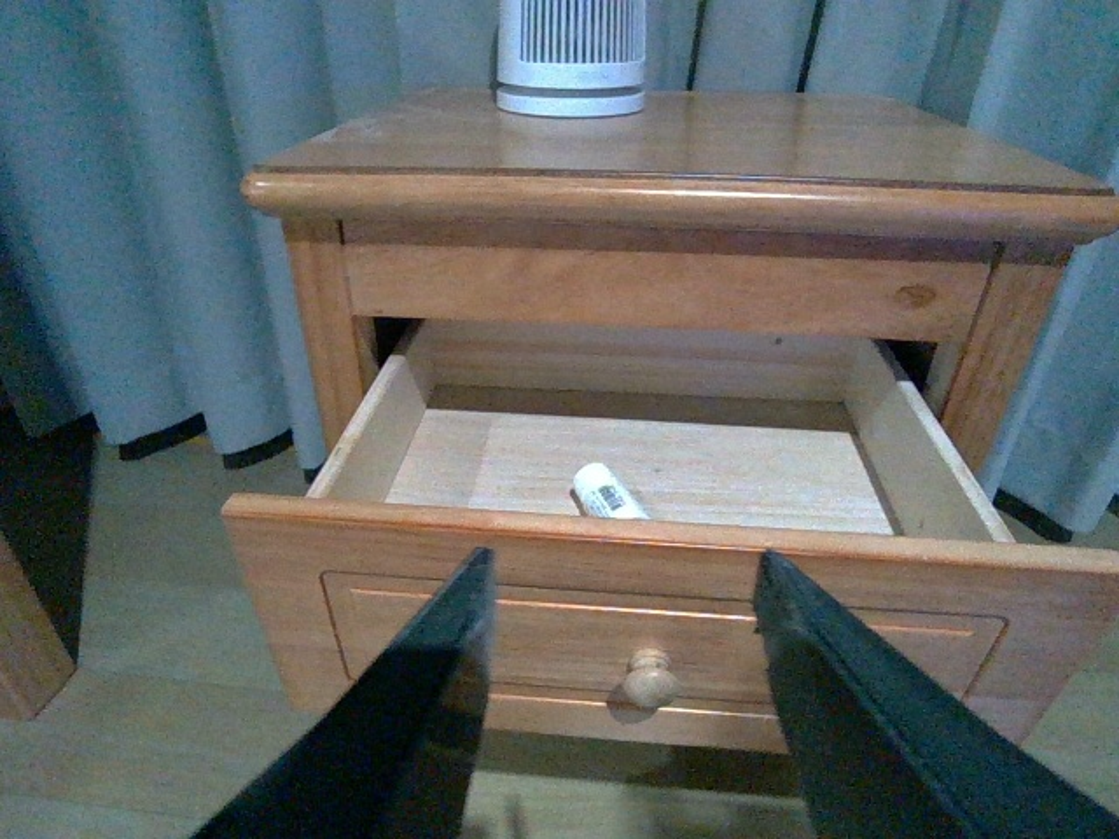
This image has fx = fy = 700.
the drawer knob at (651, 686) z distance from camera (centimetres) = 31.0
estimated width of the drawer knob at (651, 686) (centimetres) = 2.3
